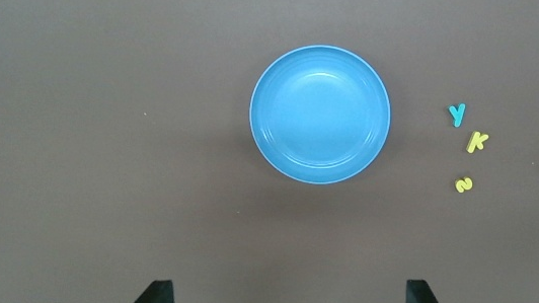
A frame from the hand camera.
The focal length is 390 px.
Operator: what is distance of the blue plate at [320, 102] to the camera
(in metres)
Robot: 0.565 metres
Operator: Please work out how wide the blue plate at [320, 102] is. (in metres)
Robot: 0.195 metres
